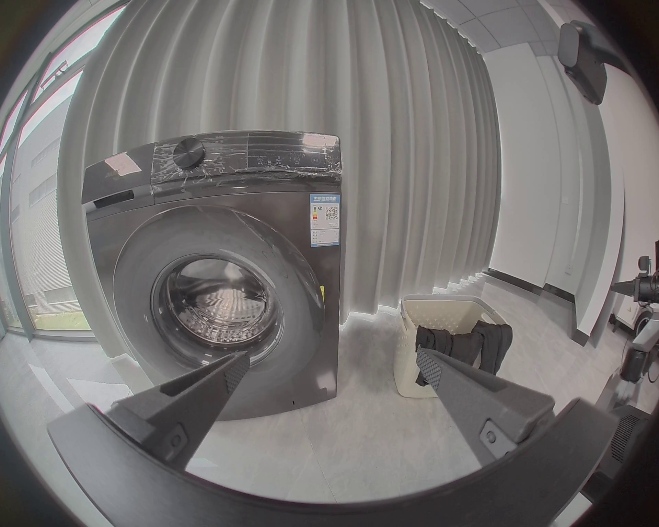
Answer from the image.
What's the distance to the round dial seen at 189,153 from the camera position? Maybe 23.1 cm.
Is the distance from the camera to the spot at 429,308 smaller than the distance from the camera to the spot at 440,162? Yes
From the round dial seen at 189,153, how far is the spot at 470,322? About 105.6 cm.
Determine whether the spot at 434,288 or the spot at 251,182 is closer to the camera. Going with the spot at 251,182.
